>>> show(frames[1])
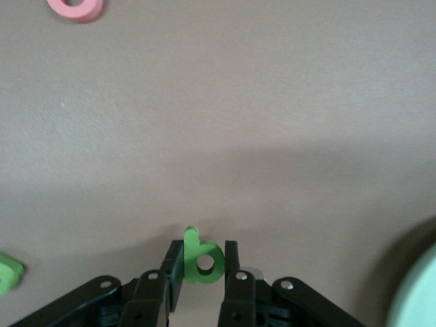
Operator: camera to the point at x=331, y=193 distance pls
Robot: 190 millimeters.
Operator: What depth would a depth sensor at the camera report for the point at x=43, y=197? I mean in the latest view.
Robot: 180 millimeters.
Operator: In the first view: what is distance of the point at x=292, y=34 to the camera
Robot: 181 millimeters.
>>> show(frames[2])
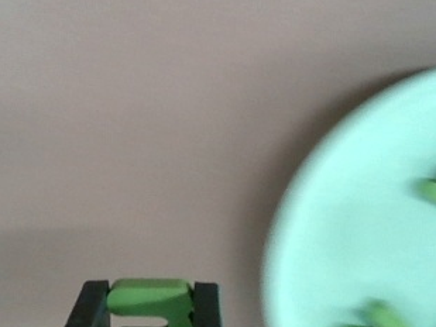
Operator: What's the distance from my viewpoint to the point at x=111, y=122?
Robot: 251 millimeters.
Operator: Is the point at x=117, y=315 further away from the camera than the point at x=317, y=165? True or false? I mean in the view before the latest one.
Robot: False.
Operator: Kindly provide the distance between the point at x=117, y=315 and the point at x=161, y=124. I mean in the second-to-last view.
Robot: 116 millimeters.
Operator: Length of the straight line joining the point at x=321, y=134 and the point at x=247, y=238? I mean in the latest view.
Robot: 61 millimeters.
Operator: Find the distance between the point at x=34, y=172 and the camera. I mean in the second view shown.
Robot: 255 millimeters.
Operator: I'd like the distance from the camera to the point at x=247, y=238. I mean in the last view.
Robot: 270 millimeters.
